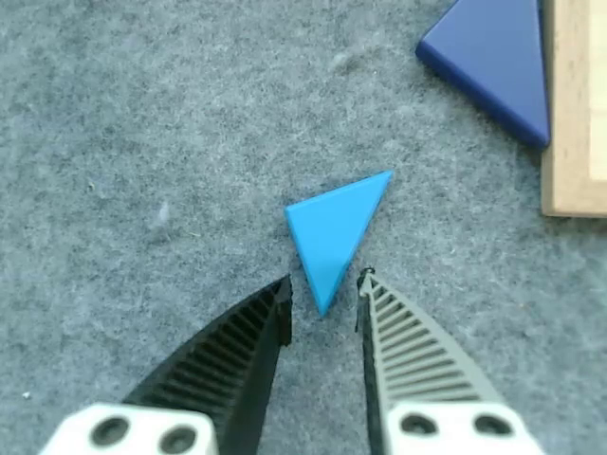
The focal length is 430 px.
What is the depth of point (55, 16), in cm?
15.6
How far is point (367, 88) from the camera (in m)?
0.137
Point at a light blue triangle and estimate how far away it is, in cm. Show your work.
Location: (334, 231)
Edges: (285, 209), (358, 244)
Size in pixels = sqrt((358 - 285)^2 + (244 - 209)^2) = 81 px
Actual size: about 2.4 cm
Distance from the camera = focal length * actual size / size in pixels = 430 * 2.4 / 81 = 12.7 cm
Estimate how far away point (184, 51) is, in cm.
14.7
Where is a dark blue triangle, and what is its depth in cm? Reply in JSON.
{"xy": [498, 56], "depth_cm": 12.4}
